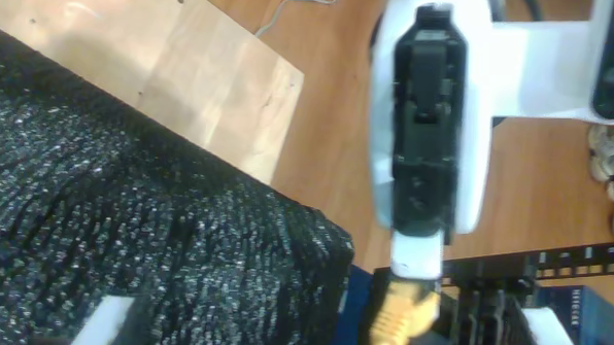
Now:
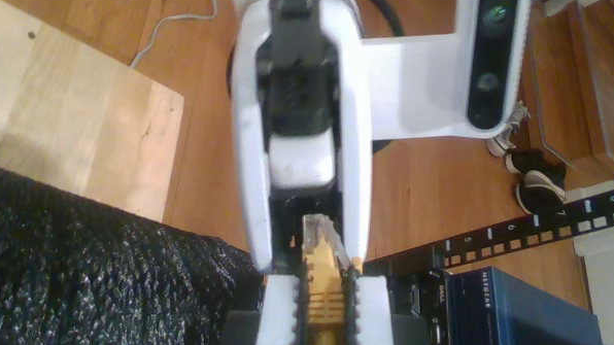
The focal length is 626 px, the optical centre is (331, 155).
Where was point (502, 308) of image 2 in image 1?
[588, 328]
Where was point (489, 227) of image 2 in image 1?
[589, 246]
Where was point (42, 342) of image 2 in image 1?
[157, 274]
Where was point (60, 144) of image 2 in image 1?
[191, 102]
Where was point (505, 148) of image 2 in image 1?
[609, 174]
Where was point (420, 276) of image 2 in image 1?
[510, 282]
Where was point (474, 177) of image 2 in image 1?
[570, 199]
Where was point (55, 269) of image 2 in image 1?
[177, 212]
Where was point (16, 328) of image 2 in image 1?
[137, 258]
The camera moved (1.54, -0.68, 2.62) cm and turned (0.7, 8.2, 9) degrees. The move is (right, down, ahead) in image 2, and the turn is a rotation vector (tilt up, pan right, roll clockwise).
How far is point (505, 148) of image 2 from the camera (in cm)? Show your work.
Same point in image 1: (609, 174)
Lens distortion: small
With the camera's turn undone = (609, 174) rotated by (-0.7, -8.2, -9) degrees = (508, 146)
Shift in x = 508 − 505 = 3 px, too small to triangulate
Depth by eye ≈ 308.5 cm
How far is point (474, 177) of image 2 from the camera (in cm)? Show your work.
Same point in image 1: (570, 199)
Lens distortion: small
With the camera's turn undone = (570, 199) rotated by (-0.7, -8.2, -9) degrees = (477, 175)
Shift in x = 477 − 474 = 3 px, too small to triangulate
Depth by eye ≈ 283.3 cm
